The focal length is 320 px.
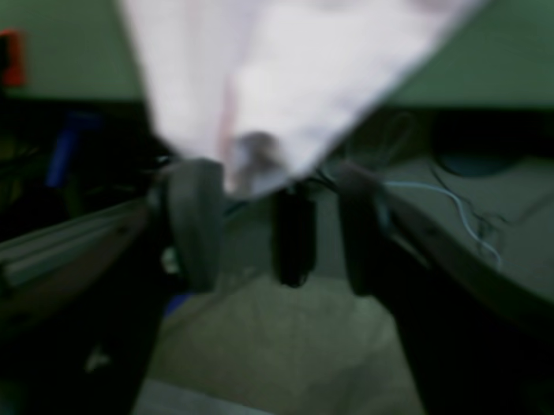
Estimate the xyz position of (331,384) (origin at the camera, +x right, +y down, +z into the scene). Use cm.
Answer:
(17.9, 58.1, 103.1)

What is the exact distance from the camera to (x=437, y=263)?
67mm

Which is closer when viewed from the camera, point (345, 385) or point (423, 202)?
point (423, 202)

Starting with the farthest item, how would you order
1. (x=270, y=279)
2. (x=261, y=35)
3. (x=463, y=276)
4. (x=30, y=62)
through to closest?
1. (x=270, y=279)
2. (x=30, y=62)
3. (x=261, y=35)
4. (x=463, y=276)

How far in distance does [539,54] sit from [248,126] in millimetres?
123

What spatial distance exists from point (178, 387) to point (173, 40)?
138.2 centimetres

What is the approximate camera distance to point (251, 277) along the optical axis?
1.02 metres

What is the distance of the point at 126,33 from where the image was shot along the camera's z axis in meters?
0.17

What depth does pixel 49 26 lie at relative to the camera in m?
0.19

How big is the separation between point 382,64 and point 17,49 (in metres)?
0.22

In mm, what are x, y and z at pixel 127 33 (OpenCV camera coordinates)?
(-81, -95, 171)

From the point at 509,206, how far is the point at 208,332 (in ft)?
3.28

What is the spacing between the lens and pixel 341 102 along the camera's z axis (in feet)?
0.49

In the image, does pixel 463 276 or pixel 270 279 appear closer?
pixel 463 276

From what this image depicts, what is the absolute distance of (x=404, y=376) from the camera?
0.94 metres

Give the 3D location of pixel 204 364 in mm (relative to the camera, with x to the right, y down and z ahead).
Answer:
(-269, 585, 1175)

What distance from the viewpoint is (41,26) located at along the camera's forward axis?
0.618 feet

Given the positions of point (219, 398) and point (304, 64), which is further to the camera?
point (219, 398)

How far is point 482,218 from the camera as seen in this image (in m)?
0.79

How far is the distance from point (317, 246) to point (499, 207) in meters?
0.47

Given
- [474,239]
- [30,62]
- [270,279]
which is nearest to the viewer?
[30,62]

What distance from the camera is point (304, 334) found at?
1.01 meters

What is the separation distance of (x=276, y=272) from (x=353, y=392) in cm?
46.4
